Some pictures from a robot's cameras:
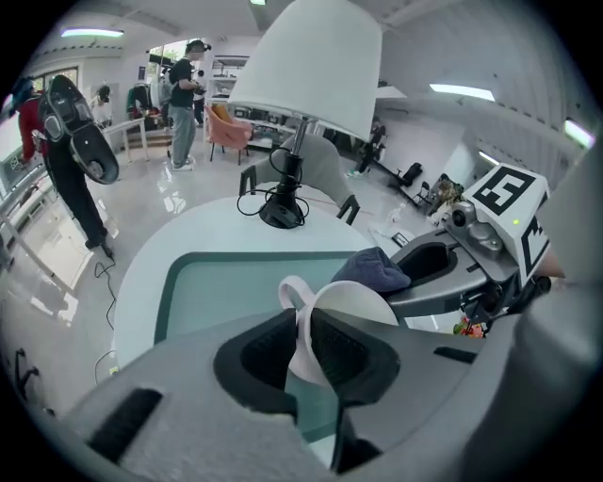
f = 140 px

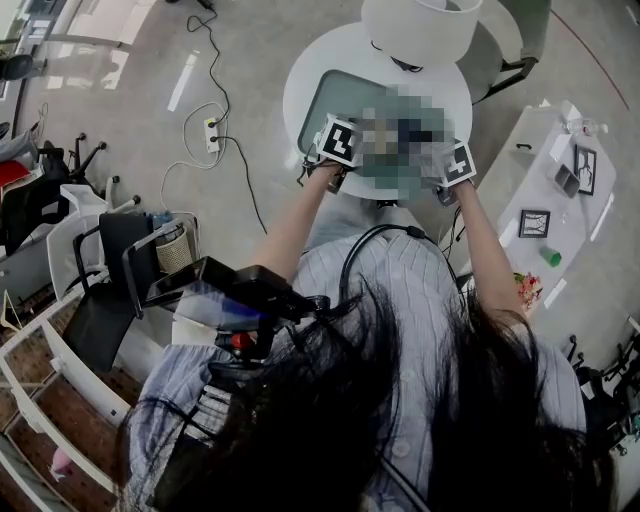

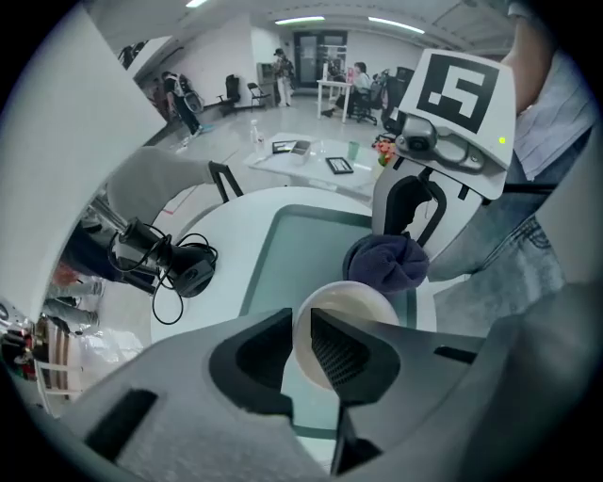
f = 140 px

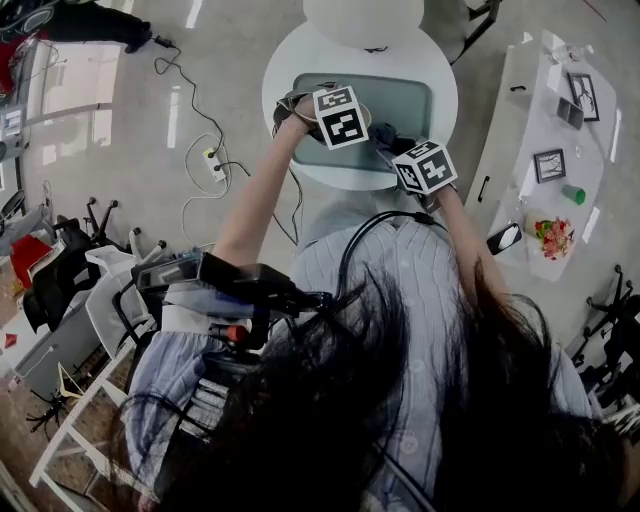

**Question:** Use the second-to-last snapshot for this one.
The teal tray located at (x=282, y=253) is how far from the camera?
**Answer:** 22.5 cm

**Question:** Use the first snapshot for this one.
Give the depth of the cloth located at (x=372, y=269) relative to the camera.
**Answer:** 10.8 cm

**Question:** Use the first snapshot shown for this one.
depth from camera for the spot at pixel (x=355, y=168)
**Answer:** 363.0 cm

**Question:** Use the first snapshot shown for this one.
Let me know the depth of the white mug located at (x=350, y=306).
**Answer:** 12.2 cm

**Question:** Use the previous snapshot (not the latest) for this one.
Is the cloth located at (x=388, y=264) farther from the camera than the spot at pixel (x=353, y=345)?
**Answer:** yes

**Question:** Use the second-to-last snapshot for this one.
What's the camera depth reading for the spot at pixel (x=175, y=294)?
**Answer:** 19.0 cm

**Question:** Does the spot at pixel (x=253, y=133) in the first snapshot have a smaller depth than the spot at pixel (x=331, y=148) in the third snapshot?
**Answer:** no

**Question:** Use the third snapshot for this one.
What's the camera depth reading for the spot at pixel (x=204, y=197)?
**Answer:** 129.0 cm

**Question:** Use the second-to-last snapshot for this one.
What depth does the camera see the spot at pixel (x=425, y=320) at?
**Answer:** 16.4 cm

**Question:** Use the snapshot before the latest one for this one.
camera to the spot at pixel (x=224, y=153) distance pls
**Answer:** 175.3 cm

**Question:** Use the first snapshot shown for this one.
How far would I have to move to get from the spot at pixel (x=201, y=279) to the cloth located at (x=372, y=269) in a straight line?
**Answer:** 20.7 cm

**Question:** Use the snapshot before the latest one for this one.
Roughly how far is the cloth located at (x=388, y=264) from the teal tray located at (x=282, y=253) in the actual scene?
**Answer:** 16.2 cm

